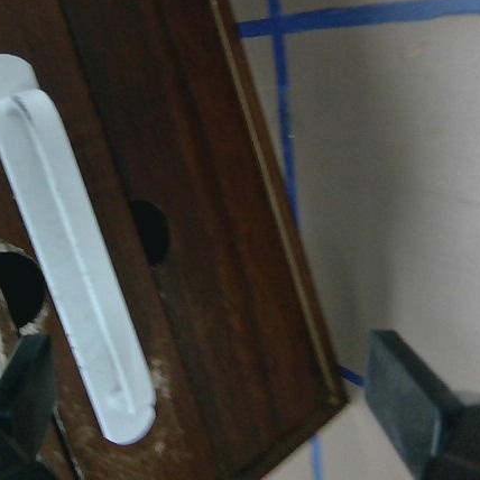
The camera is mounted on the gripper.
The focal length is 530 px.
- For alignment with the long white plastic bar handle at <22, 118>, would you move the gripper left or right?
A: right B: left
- B
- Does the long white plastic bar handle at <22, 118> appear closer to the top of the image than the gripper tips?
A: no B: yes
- B
